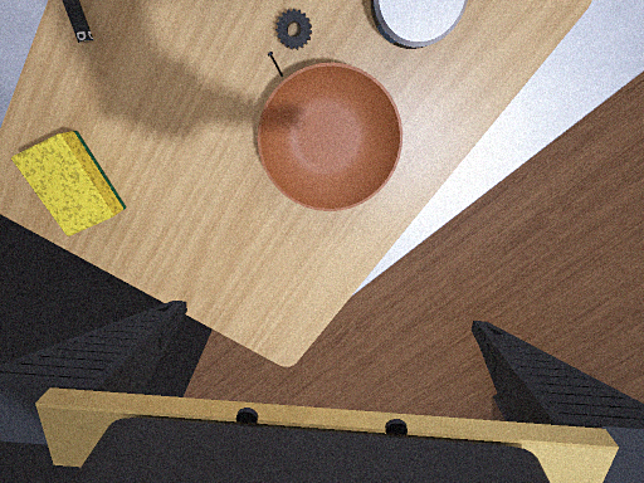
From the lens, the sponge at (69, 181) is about 41 cm away.
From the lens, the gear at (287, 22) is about 37 cm away.
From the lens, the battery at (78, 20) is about 37 cm away.
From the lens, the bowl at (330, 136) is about 42 cm away.
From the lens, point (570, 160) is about 116 cm away.
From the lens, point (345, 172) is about 44 cm away.
